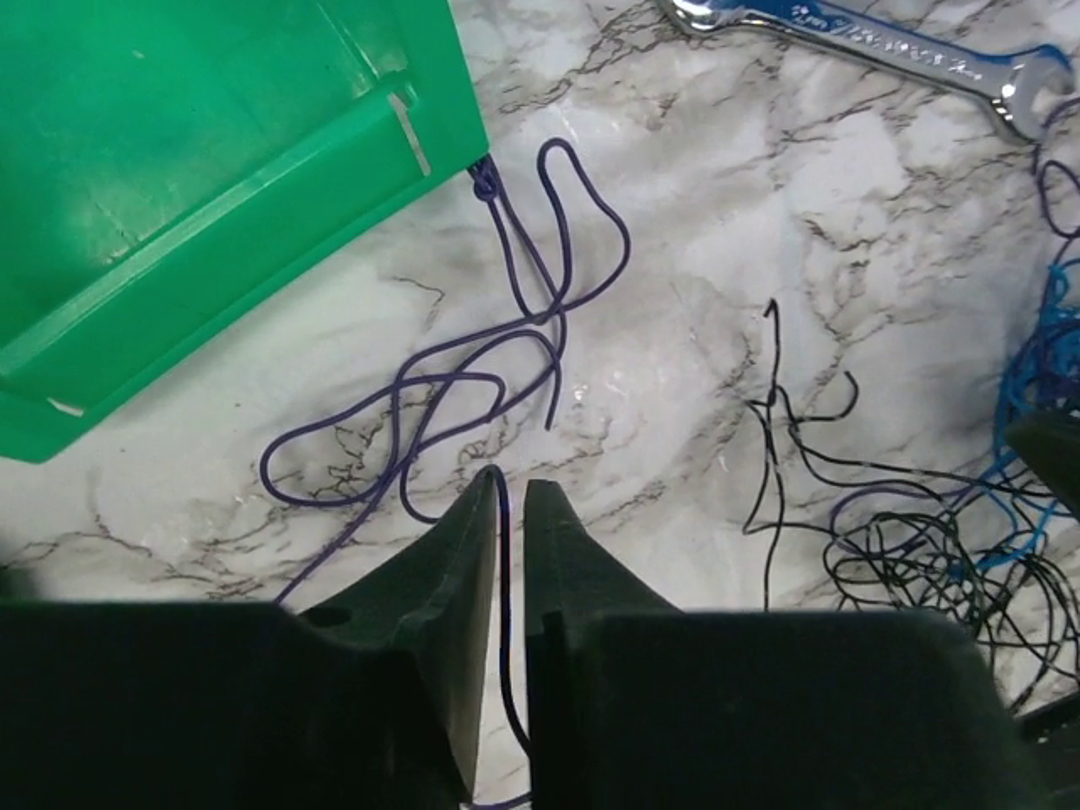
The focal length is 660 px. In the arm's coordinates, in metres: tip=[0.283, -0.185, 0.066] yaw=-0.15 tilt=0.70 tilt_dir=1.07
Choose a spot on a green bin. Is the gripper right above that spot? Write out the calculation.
Green bin: pixel (237, 272)
Where the gripper would land: (475, 439)
Offset right in the picture ≈ -0.055 m
Offset up in the picture ≈ 0.050 m
Picture right, in the arm's axes = (cos(yaw), sin(yaw)) = (cos(-0.15), sin(-0.15)) = (0.989, -0.149)
Picture up, in the arm's axes = (-sin(yaw), cos(yaw)) = (0.149, 0.989)
Move = offset right × picture right + offset up × picture up = -0.055 × (0.989, -0.149) + 0.050 × (0.149, 0.989) = (-0.047, 0.058) m
Goal = tip + move = (0.283, -0.185) + (-0.047, 0.058) = (0.236, -0.127) m
Length of the move = √((-0.047)² + 0.058²) = 0.075 m
Lined up (within 0.02 m)? 0.075 ≥ 0.02, so no
